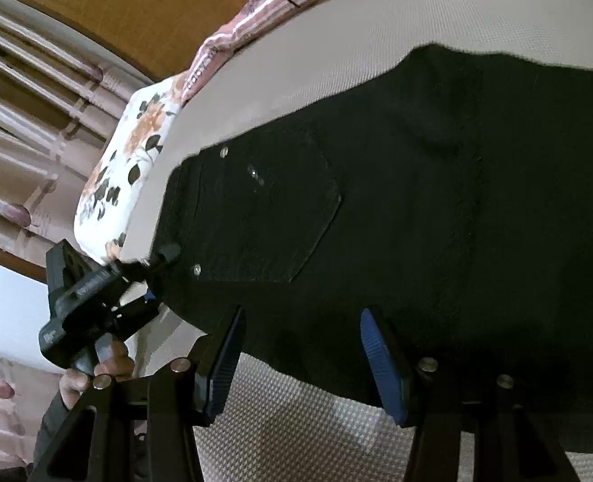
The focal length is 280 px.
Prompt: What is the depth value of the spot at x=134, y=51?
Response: approx. 27.8 in

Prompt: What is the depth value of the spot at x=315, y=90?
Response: approx. 9.7 in

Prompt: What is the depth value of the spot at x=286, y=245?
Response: approx. 6.8 in

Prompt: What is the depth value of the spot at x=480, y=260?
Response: approx. 3.9 in

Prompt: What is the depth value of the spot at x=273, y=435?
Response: approx. 4.6 in

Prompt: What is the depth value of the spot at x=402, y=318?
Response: approx. 4.4 in

